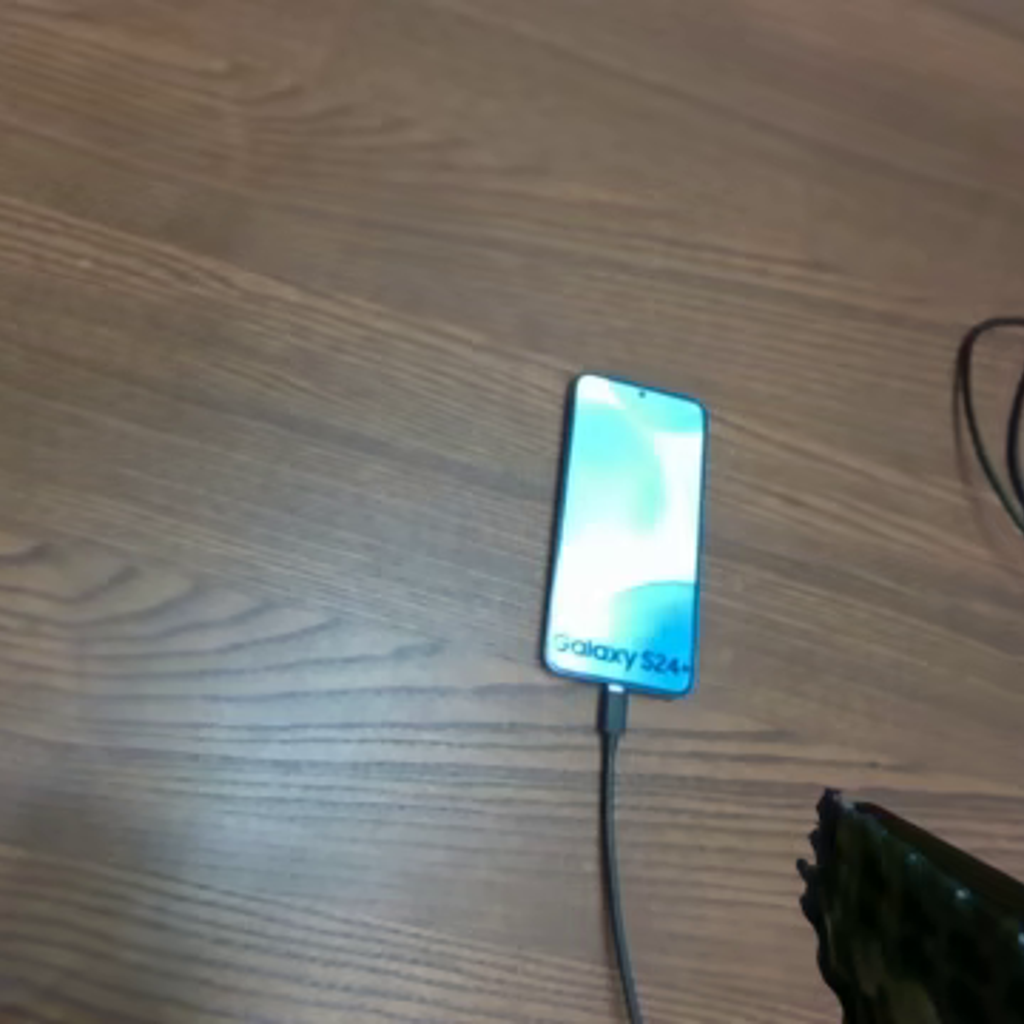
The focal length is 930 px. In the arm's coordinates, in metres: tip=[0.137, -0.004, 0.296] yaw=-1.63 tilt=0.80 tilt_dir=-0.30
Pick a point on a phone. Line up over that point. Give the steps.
Phone: at (638, 428)
Where the gripper would land: (198, 820)
Gap right in the image ≈ 0.207 m
Gap up in the image ≈ 0.193 m
Image right, in the arm's axes = (cos(yaw), sin(yaw)) = (cos(-1.63), sin(-1.63)) = (-0.059, -0.998)
Image up, in the arm's axes = (-sin(yaw), cos(yaw)) = (0.998, -0.059)
Move = gap right × image right + gap up × image up = 0.207 × (-0.059, -0.998) + 0.193 × (0.998, -0.059) = (0.180, -0.218) m
Target = tip + move = (0.137, -0.004) + (0.180, -0.218) = (0.317, -0.222) m
Length of the move = √(0.180² + (-0.218)²) = 0.283 m
Lined up before moving (within 0.02 m)? 0.283 ≥ 0.02, so no
